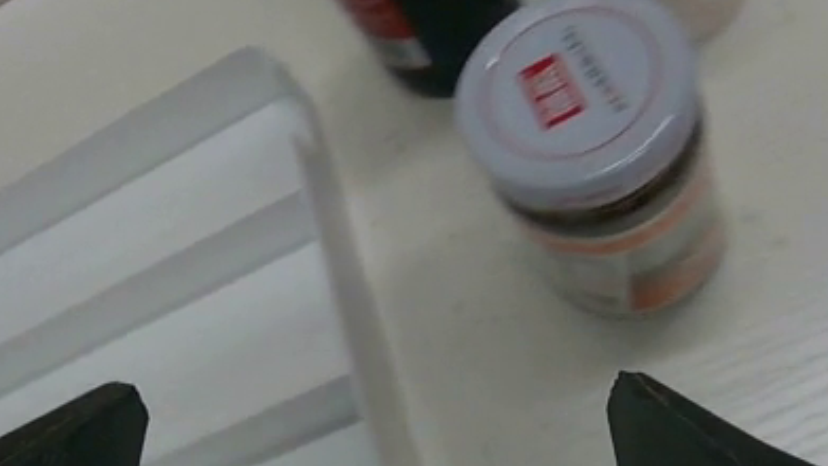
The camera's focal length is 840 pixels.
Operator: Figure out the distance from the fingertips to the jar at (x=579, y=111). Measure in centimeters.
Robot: 9.9 centimeters
